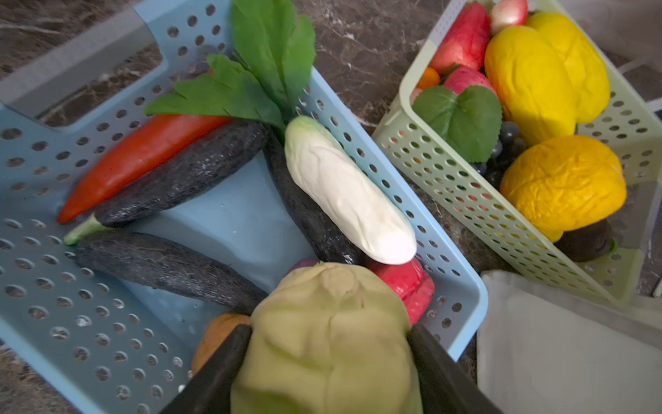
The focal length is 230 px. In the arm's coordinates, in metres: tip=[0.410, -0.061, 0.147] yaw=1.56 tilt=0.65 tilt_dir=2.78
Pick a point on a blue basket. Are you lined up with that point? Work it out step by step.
Blue basket: pixel (54, 287)
Where the gripper would land if lowered vertically: (325, 341)
Gap right in the image: about -0.146 m
Gap up in the image: about 0.012 m
Image right, in the arm's axes = (cos(yaw), sin(yaw)) = (cos(1.56), sin(1.56)) = (0.011, 1.000)
Image up, in the arm's axes = (-sin(yaw), cos(yaw)) = (-1.000, 0.011)
Move = gap right * image right + gap up * image up = -0.146 * (0.011, 1.000) + 0.012 * (-1.000, 0.011) = (-0.014, -0.146) m
New position = tip + move = (0.410, -0.061) + (-0.014, -0.146) = (0.396, -0.207) m
Length of the move = sqrt((-0.014)^2 + (-0.146)^2) = 0.147 m
Lined up (within 0.02 m)? 0.147 >= 0.02, so no
